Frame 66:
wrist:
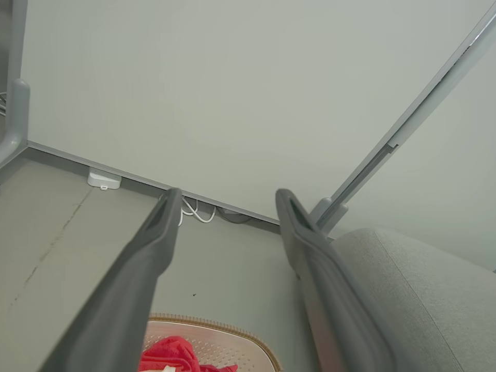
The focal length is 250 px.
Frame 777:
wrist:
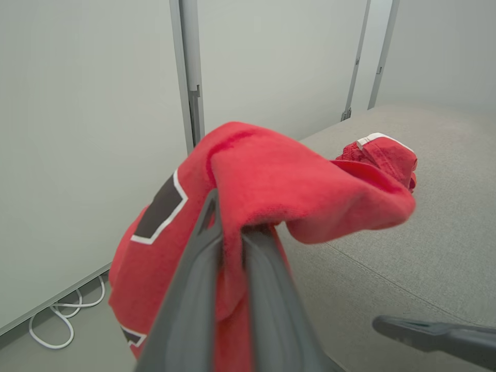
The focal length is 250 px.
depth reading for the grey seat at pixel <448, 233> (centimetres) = 39.8
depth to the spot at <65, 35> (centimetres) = 43.5
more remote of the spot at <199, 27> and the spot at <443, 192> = spot at <199, 27>
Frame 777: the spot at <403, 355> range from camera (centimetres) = 34.7
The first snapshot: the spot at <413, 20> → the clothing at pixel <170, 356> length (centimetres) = 86.2
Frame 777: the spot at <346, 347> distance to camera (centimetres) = 42.5
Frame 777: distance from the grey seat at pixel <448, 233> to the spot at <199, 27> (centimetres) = 69.4
